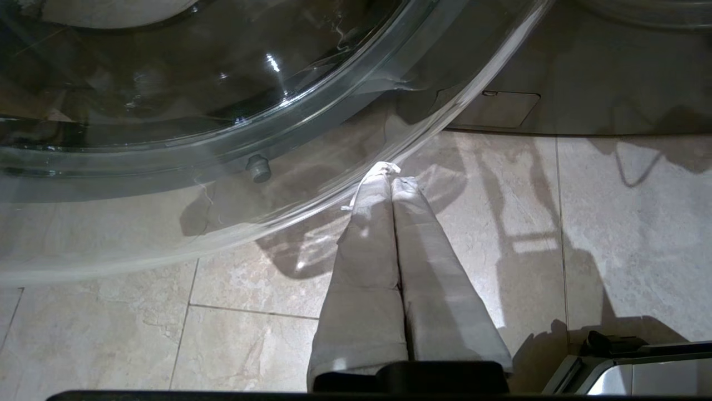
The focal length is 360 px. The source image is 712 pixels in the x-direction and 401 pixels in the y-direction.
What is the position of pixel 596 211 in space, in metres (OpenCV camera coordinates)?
(0.445, 0.016, 0.670)

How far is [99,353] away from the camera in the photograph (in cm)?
65.0

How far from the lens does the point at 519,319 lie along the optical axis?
62.1 centimetres

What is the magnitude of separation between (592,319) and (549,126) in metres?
0.353

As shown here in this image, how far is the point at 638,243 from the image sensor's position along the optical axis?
2.123 feet

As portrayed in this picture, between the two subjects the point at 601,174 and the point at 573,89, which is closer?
the point at 573,89

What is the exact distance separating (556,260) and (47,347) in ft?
3.091

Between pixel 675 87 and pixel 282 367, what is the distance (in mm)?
773

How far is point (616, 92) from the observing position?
568 millimetres

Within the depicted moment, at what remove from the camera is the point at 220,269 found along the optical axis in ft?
2.244

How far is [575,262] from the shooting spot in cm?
64.4

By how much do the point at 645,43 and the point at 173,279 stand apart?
0.832 metres

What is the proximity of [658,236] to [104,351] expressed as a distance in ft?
3.357

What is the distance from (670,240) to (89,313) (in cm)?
107.4

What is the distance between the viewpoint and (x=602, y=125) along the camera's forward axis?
66.7 centimetres

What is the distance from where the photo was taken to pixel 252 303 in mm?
660

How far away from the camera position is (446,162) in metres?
0.720

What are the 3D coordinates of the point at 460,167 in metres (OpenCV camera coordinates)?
(0.205, -0.070, 0.714)

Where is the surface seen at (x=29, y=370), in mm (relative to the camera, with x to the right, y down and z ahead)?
(-591, 303, 650)
